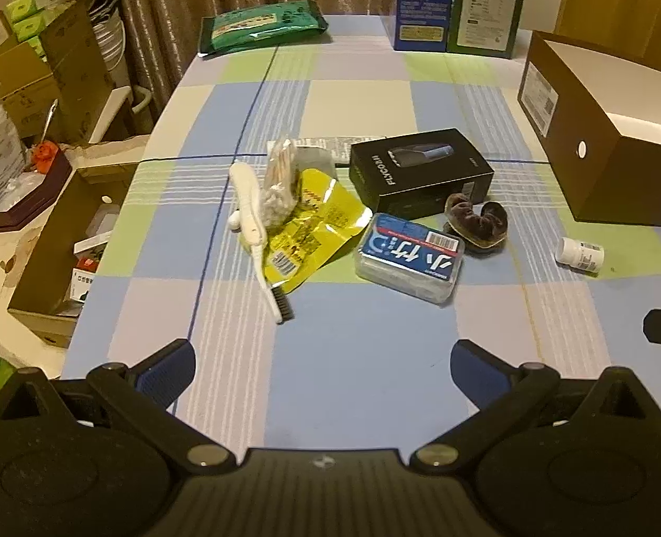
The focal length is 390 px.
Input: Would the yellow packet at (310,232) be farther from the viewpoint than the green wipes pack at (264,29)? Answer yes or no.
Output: No.
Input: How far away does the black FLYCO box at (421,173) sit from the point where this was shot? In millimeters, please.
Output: 353 mm.
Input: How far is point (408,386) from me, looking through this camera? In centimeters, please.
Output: 28.1 cm.
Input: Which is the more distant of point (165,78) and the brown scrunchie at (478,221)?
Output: Point (165,78).
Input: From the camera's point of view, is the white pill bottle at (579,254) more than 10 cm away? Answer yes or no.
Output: Yes.
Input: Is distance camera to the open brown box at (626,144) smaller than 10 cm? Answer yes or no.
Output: No.
